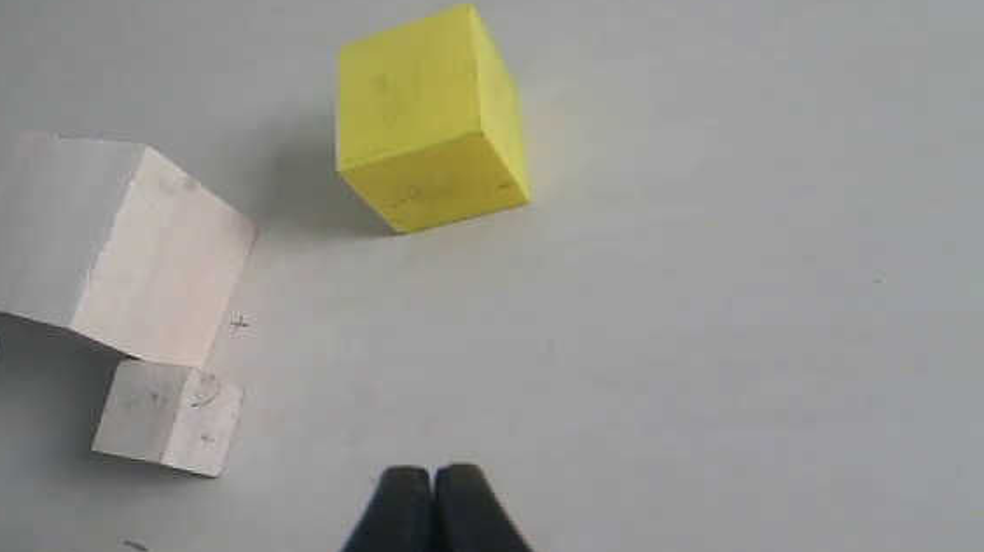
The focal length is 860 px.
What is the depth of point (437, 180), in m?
0.34
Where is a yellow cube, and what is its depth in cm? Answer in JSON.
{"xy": [430, 149], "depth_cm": 32.1}
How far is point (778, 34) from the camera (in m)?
0.34
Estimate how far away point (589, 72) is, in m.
0.37
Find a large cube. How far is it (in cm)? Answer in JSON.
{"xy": [100, 245], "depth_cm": 33.8}
